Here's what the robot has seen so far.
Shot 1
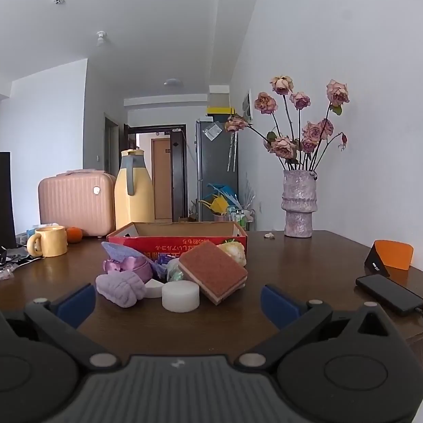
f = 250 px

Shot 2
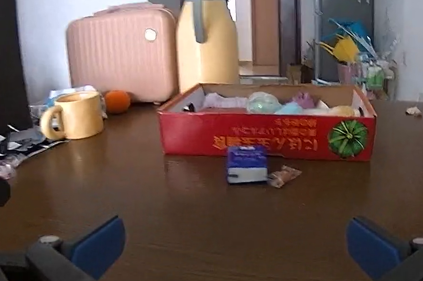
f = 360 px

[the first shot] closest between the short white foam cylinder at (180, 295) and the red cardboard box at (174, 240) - the short white foam cylinder
